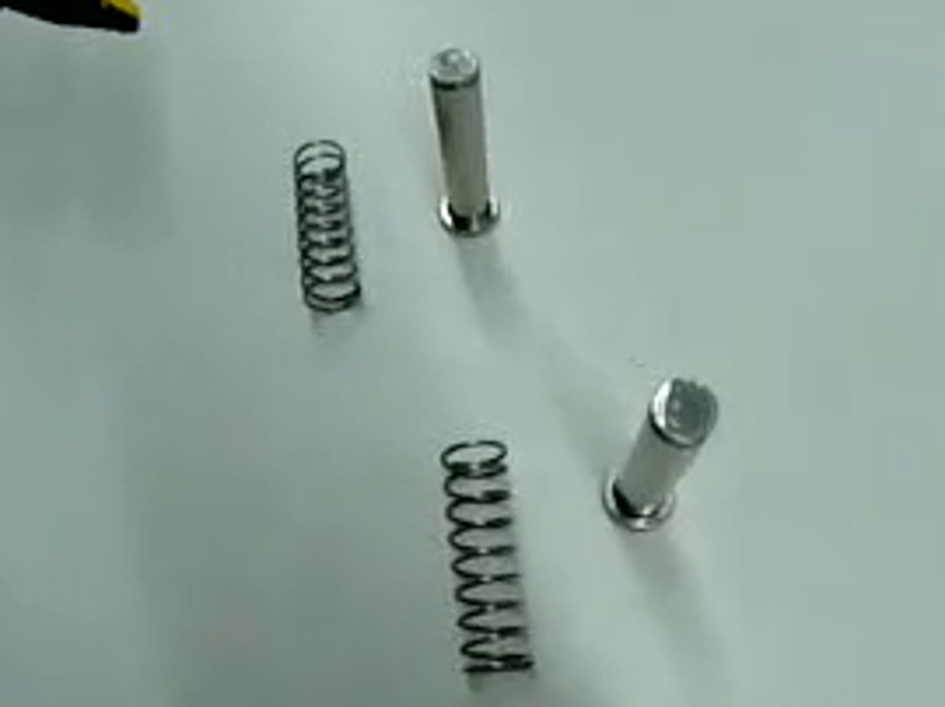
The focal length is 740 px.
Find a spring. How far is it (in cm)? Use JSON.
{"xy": [481, 523], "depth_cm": 17.1}
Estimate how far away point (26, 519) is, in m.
0.162
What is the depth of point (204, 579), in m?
0.162
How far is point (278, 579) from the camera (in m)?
0.164
